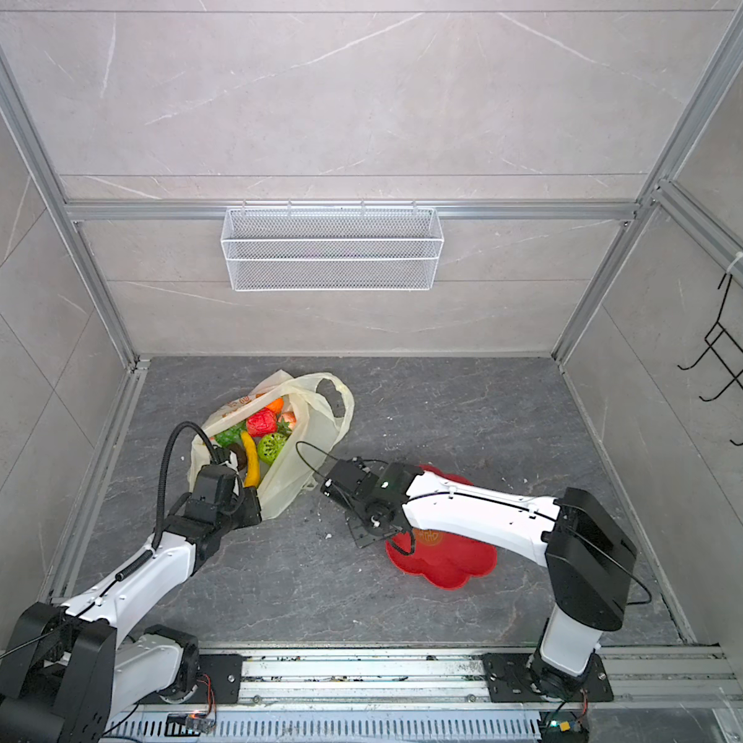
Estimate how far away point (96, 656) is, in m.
0.411
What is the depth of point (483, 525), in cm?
52.5
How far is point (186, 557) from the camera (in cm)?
59.2
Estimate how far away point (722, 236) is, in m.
0.749
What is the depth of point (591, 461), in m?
1.027
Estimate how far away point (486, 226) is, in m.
0.987
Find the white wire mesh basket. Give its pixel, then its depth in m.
(294, 259), 0.945 m
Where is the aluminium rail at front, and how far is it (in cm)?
(350, 682), 76.1 cm
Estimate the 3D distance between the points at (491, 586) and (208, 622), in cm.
52.9
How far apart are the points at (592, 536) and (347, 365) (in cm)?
78.0
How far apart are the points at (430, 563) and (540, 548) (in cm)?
41.0
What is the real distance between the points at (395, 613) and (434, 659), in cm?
9.5
